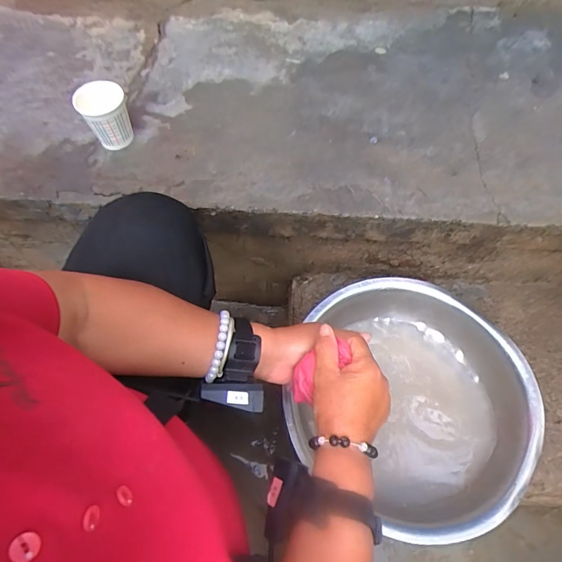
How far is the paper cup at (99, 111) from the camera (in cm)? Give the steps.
Endpoints: (86, 83), (131, 143)
Physical span ≈ 11.8 cm
Span in pixels = √((131 - 86)² + (143 - 83)²) = 75 px
Focal length ≈ 400 px
Distance = focal length × physical span / span in pixels = 400 × 11.8 / 75 = 62.9 cm
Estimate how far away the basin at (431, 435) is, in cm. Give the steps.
Endpoints: (386, 277), (481, 536)
Physical span ≈ 42.0 cm
Span in pixels = √((481 - 386)² + (536 - 277)²) = 276 px
Distance = focal length × physical span / span in pixels = 400 × 42.0 / 276 = 60.9 cm
